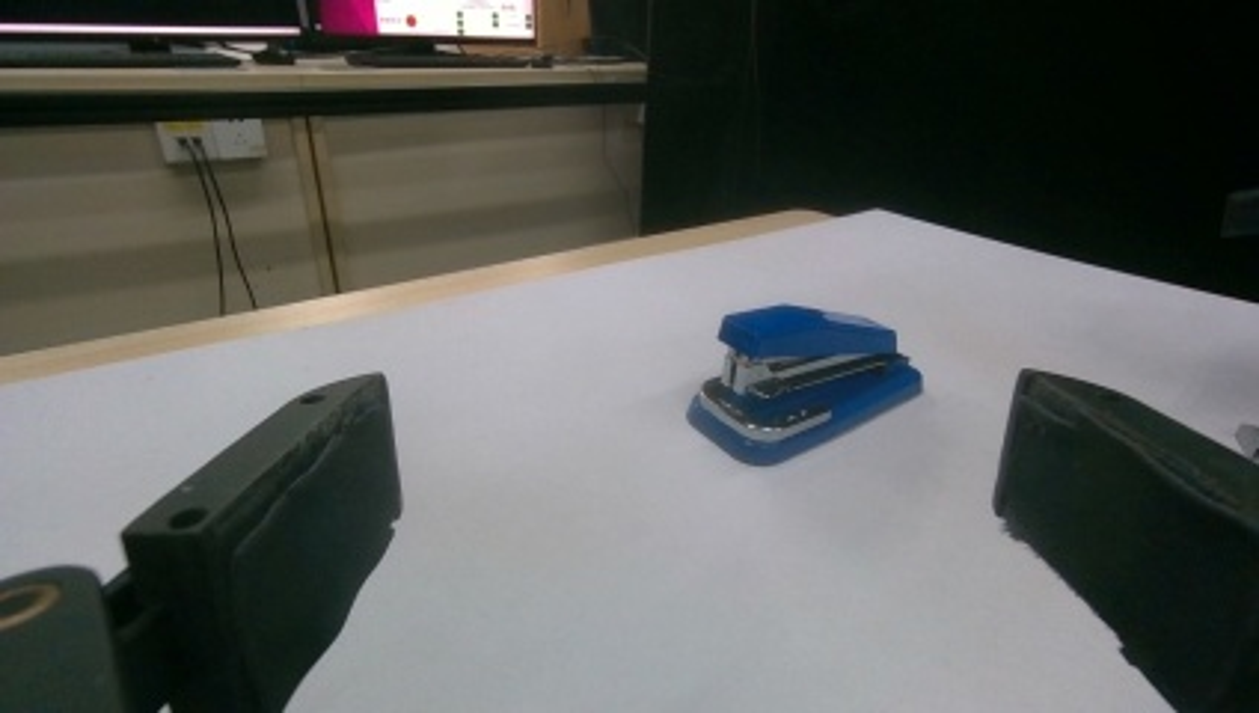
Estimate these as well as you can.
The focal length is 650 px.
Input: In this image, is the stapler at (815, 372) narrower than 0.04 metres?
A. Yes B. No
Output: B.
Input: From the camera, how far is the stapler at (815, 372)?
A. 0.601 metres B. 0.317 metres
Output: B.
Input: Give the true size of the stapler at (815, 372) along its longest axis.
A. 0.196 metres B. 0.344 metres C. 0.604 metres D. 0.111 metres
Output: D.
